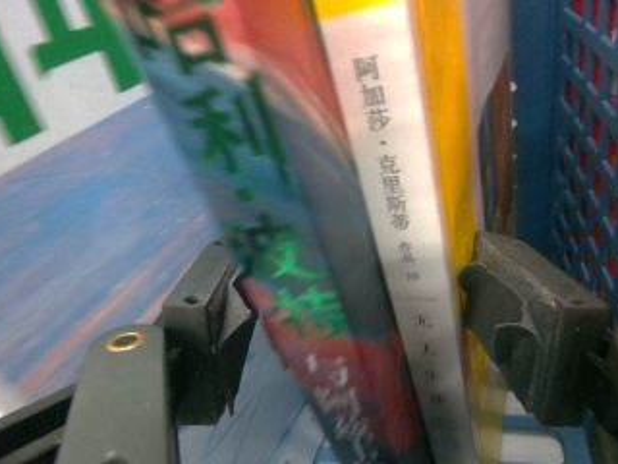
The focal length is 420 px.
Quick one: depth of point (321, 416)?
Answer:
approx. 8.8 centimetres
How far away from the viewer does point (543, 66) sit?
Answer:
approx. 19.1 centimetres
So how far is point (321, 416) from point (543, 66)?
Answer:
approx. 18.9 centimetres
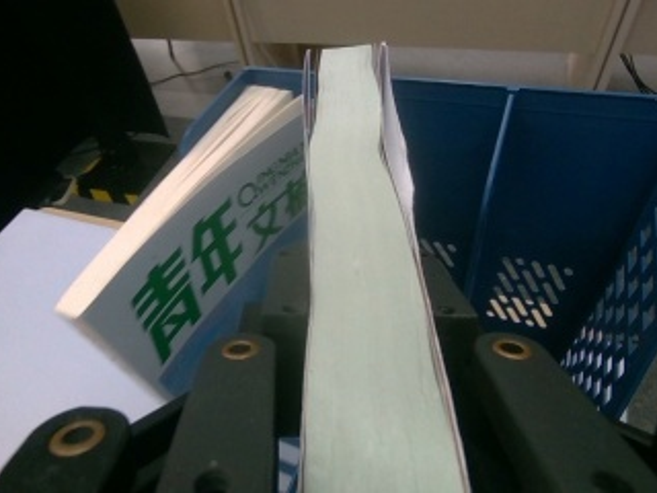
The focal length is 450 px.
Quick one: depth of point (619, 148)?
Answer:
approx. 24.3 centimetres
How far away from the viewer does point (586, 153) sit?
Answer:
approx. 25.1 centimetres
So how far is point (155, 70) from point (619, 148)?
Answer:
approx. 242.6 centimetres
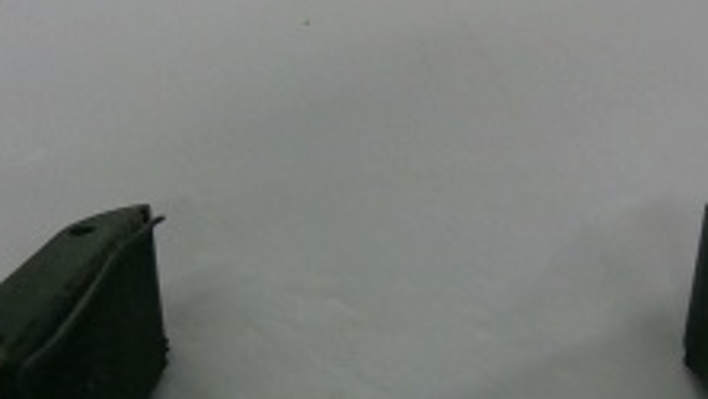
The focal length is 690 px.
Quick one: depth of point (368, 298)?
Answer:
approx. 10.8 centimetres
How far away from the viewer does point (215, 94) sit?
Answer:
approx. 12.8 centimetres
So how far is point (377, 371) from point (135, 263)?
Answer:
approx. 4.0 centimetres
